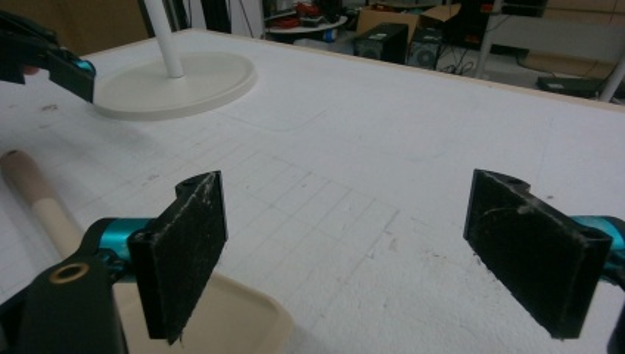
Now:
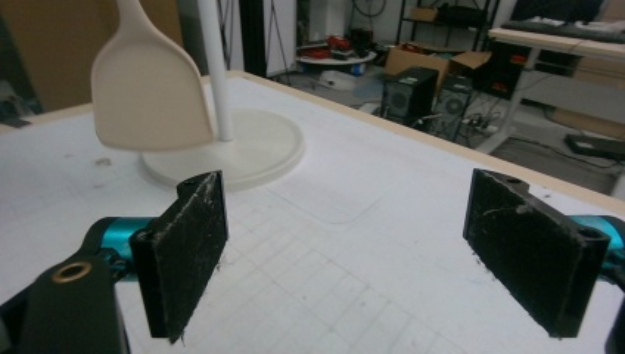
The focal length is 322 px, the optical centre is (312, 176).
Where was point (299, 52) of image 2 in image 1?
[268, 23]
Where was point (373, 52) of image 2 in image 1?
[344, 16]
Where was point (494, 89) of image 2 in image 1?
[467, 41]
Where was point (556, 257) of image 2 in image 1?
on the gripper
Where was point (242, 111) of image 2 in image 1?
[193, 53]
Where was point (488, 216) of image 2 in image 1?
on the gripper
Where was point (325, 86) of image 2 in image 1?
hidden
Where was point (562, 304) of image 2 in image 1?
on the gripper
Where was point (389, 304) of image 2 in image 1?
[331, 183]
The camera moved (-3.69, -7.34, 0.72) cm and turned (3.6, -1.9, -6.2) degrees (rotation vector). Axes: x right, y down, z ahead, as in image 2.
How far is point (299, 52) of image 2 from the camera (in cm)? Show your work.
Same point in image 1: (268, 23)
Lens distortion: small
Without the rotation = (268, 23) rotated by (-3.6, 1.9, 6.2) degrees = (295, 44)
Disparity in y = 44 − 52 = -8 px, too small to triangulate
Estimated depth ≈ 283.7 cm
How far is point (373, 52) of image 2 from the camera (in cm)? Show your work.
Same point in image 1: (344, 16)
Lens distortion: small
Without the rotation = (344, 16) rotated by (-3.6, 1.9, 6.2) degrees = (369, 45)
Disparity in y = 45 − 52 = -7 px, too small to triangulate
Estimated depth ≈ 304.0 cm
